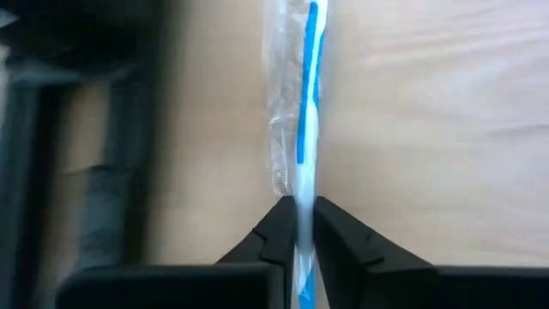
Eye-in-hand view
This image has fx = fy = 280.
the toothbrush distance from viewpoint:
11 cm
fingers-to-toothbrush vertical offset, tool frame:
3 cm up
